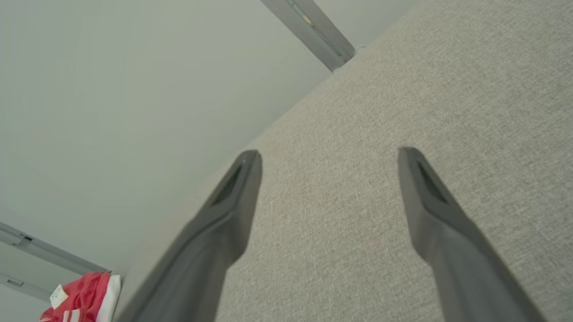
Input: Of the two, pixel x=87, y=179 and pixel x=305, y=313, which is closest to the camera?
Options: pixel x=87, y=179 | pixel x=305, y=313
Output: pixel x=305, y=313
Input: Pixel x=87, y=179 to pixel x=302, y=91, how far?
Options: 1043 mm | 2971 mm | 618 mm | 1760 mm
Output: 618 mm
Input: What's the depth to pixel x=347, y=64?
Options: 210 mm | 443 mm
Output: 443 mm
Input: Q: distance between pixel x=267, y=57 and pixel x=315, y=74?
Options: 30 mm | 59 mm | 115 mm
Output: 115 mm
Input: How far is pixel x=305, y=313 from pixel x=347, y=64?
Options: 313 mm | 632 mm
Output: 313 mm
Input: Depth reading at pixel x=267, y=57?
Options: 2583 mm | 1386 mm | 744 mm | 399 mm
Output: 744 mm
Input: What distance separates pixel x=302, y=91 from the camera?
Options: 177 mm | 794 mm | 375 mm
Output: 794 mm
